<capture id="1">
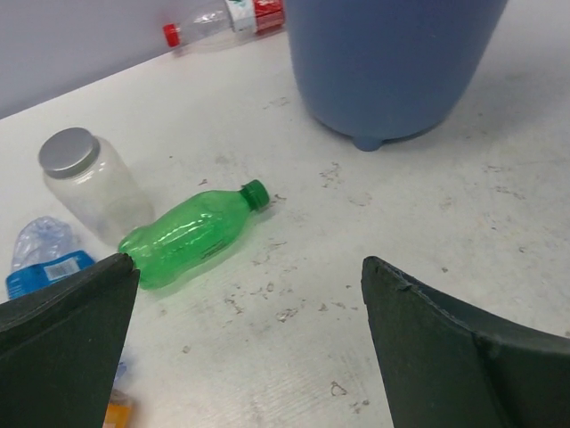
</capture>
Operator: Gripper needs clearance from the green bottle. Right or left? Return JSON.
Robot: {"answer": "right"}
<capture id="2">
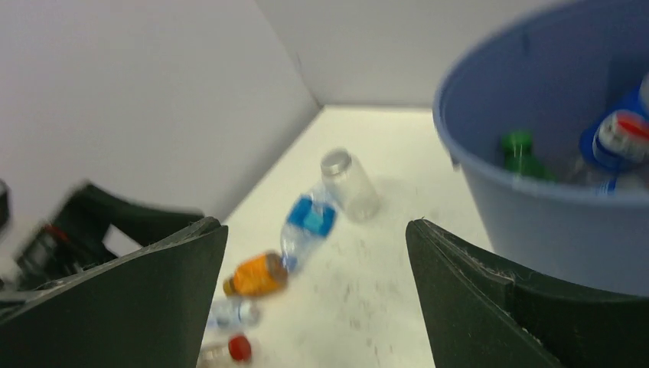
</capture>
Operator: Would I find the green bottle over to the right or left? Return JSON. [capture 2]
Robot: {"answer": "right"}
